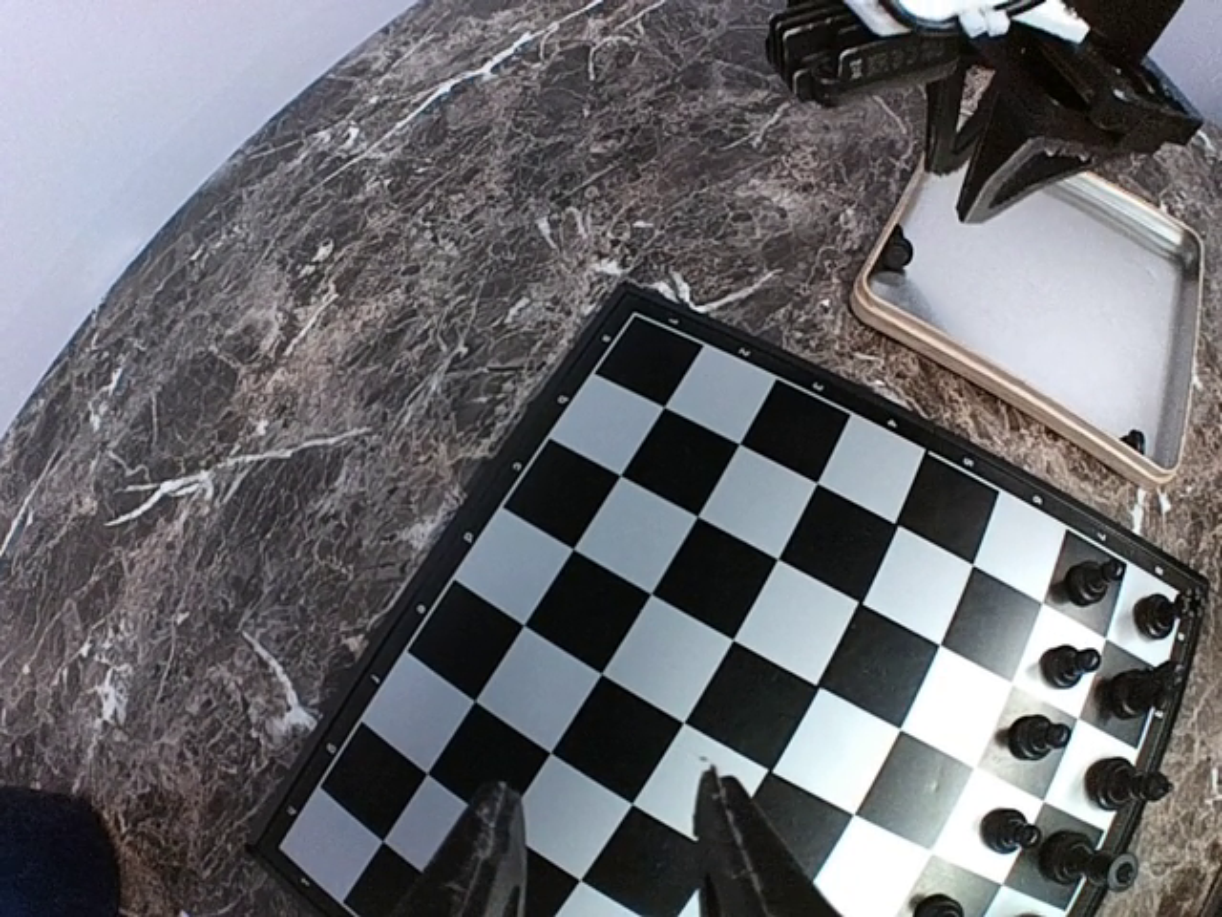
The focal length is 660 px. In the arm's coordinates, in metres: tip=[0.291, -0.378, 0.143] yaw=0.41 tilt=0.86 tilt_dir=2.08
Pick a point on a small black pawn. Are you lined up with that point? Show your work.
Small black pawn: at (1062, 663)
Spot straight below the gripper: (652, 776)
Offset right in the picture ≈ 0.144 m
Offset up in the picture ≈ 0.019 m
Picture right, in the arm's axes = (cos(yaw), sin(yaw)) = (cos(0.41), sin(0.41)) = (0.917, 0.399)
Picture up, in the arm's axes = (-sin(yaw), cos(yaw)) = (-0.399, 0.917)
Move = offset right · picture right + offset up · picture up = 0.144 · (0.917, 0.399) + 0.019 · (-0.399, 0.917) = (0.124, 0.075) m
Target = tip + move = (0.291, -0.378) + (0.124, 0.075) = (0.415, -0.303) m
Length of the move = √(0.124² + 0.075²) = 0.145 m
Lined up (within 0.02 m)? 0.145 ≥ 0.02, so no
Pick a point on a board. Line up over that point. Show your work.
Board: at (718, 558)
Spot straight below the gripper: (652, 776)
Offset right in the picture ≈ 0.025 m
Offset up in the picture ≈ 0.072 m
Picture right, in the arm's axes = (cos(yaw), sin(yaw)) = (cos(0.41), sin(0.41)) = (0.917, 0.399)
Picture up, in the arm's axes = (-sin(yaw), cos(yaw)) = (-0.399, 0.917)
Move = offset right · picture right + offset up · picture up = 0.025 · (0.917, 0.399) + 0.072 · (-0.399, 0.917) = (-0.006, 0.076) m
Target = tip + move = (0.291, -0.378) + (-0.006, 0.076) = (0.285, -0.302) m
Length of the move = √((-0.006)² + 0.076²) = 0.076 m
Lined up already (within 0.02 m)? 0.076 ≥ 0.02, so no
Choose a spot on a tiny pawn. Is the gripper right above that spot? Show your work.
Tiny pawn: at (1089, 581)
Spot straight below the gripper: (652, 776)
Offset right in the picture ≈ 0.161 m
Offset up in the picture ≈ 0.047 m
Picture right, in the arm's axes = (cos(yaw), sin(yaw)) = (cos(0.41), sin(0.41)) = (0.917, 0.399)
Picture up, in the arm's axes = (-sin(yaw), cos(yaw)) = (-0.399, 0.917)
Move = offset right · picture right + offset up · picture up = 0.161 · (0.917, 0.399) + 0.047 · (-0.399, 0.917) = (0.129, 0.107) m
Target = tip + move = (0.291, -0.378) + (0.129, 0.107) = (0.420, -0.271) m
Length of the move = √(0.129² + 0.107²) = 0.168 m
Lined up (within 0.02 m)? 0.168 ≥ 0.02, so no
